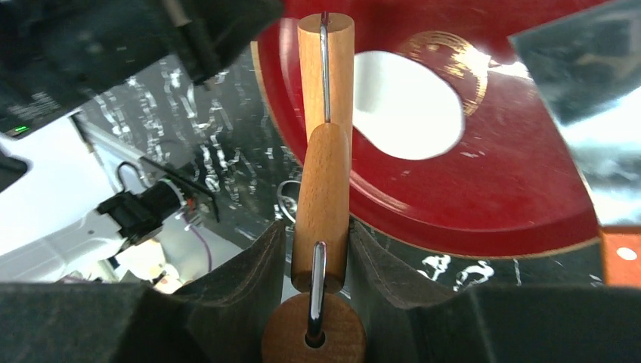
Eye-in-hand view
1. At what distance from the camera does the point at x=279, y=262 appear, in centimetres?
10.9
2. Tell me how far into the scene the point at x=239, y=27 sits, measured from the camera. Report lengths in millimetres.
239
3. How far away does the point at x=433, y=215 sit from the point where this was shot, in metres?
0.311
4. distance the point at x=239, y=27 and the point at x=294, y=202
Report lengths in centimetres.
23.4
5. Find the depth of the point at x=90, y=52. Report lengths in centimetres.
18.0
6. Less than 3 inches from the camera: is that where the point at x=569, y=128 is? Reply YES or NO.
NO
